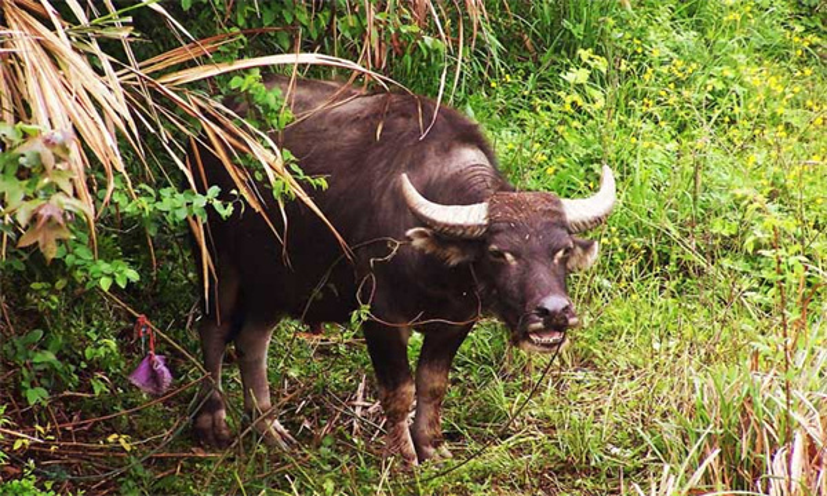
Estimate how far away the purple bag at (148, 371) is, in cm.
1099.2
